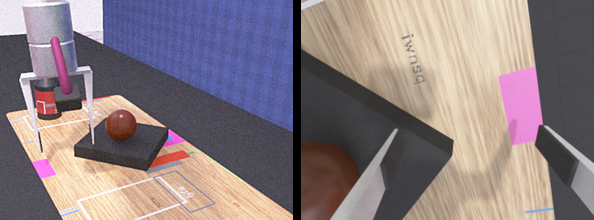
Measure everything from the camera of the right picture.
**Question:** Estimate depth: the box at (367, 130). Give it in millimetres.
**Answer:** Approx. 121 mm.

**Question:** Checking: how far is the box at (367, 130) from the ball at (325, 179)? Give it in millimetres.
**Answer:** Approx. 38 mm.

**Question:** I'd like the distance from the camera to the surface at (414, 202). Give it in millimetres.
**Answer:** Approx. 142 mm.

**Question:** Taking depth into account, what's the distance between the surface at (414, 202) and the surface at (483, 181)? Give it in millimetres.
**Answer:** Approx. 62 mm.

**Question:** camera distance: the surface at (471, 201) less than the ball at (325, 179)?
**Answer:** No.

